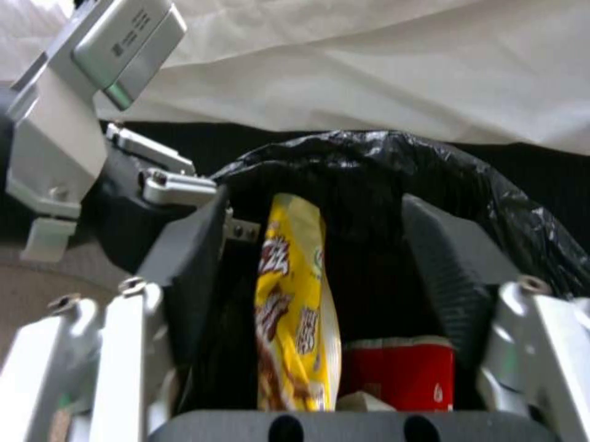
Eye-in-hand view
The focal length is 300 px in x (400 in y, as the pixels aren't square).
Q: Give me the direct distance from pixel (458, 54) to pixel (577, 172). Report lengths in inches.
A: 8 in
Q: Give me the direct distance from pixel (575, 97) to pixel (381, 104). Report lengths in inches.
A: 9 in
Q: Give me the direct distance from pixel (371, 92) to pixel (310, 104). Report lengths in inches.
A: 3 in
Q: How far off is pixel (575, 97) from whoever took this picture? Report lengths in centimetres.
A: 36 cm
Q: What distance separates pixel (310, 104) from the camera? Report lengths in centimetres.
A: 38 cm
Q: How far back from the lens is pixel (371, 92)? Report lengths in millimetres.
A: 370 mm
